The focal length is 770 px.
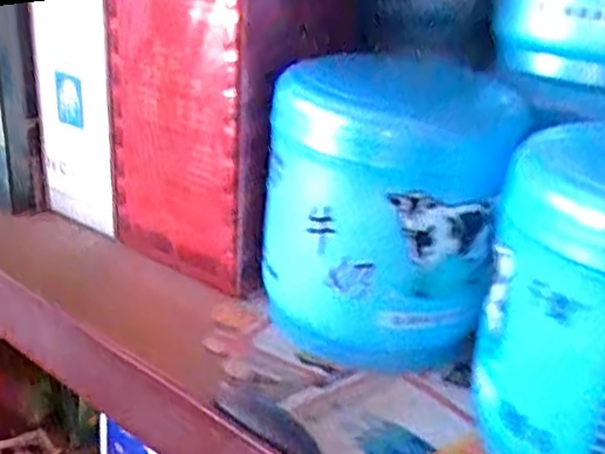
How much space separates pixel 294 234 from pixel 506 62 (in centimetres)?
8.2

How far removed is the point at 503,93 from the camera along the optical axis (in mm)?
218

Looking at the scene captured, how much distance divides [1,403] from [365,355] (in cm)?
23.9

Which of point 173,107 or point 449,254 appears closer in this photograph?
point 449,254

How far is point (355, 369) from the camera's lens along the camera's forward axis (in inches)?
7.58

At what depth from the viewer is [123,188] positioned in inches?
9.66

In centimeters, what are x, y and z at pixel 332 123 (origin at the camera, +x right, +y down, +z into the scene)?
(0.7, -2.4, 18.2)

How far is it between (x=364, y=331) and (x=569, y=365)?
0.187 feet

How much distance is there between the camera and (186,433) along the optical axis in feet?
0.552

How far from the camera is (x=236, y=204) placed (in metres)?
0.211

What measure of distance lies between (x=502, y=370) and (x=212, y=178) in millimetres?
98

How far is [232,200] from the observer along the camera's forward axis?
21.0 cm

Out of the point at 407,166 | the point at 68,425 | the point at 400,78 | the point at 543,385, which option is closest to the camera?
the point at 543,385

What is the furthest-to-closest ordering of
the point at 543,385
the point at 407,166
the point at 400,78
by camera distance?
the point at 400,78 → the point at 407,166 → the point at 543,385

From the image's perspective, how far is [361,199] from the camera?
0.585 feet

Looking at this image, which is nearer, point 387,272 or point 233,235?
point 387,272

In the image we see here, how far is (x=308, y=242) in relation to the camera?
189 millimetres

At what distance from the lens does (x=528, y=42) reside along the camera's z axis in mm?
217

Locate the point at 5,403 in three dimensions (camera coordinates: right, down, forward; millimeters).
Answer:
(-139, 83, 366)

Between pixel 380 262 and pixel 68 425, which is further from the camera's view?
pixel 68 425

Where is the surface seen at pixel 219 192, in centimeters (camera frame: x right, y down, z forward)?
(-2.3, -1.0, 21.4)

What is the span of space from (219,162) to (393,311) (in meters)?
0.064

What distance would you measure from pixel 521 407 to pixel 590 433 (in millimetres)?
15
